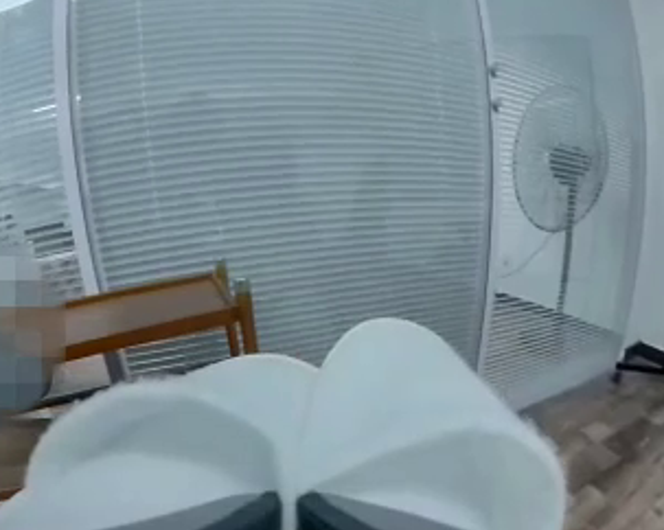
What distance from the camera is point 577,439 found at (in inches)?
38.19

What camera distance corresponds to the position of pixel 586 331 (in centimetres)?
128.2

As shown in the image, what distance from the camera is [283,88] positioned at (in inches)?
29.28

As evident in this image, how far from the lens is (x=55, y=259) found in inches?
24.43

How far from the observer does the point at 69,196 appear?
0.601m

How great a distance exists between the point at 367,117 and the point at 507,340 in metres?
0.861

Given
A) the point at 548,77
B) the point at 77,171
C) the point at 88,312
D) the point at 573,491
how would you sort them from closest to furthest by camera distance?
the point at 88,312 < the point at 77,171 < the point at 573,491 < the point at 548,77

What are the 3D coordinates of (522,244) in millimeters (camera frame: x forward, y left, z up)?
(1045, -627, 85)

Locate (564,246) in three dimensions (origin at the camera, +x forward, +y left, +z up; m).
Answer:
(1.128, -0.855, 0.098)

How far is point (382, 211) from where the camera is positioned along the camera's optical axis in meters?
0.872

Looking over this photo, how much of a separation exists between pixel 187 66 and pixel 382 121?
0.475 meters

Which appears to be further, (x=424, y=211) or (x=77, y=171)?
(x=424, y=211)

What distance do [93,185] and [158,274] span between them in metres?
0.255

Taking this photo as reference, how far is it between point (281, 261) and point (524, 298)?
2.808ft

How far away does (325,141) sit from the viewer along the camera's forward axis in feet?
2.609

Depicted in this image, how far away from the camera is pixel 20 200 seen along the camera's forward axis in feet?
1.889

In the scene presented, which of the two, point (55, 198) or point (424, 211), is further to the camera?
point (424, 211)
